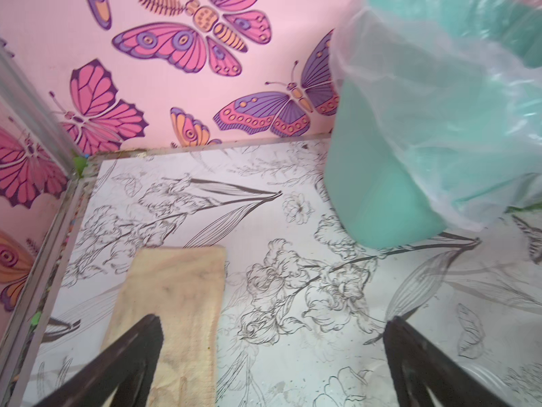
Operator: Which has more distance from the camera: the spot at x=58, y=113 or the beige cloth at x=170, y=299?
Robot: I'd go with the spot at x=58, y=113.
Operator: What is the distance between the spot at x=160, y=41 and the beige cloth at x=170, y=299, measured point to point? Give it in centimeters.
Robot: About 36.7 centimeters.
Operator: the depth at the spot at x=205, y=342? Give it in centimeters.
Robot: About 27.2 centimeters.
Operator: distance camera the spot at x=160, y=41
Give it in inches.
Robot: Close to 14.3 inches.
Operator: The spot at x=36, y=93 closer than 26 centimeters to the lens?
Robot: nope
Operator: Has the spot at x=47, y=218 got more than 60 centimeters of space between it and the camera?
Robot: nope
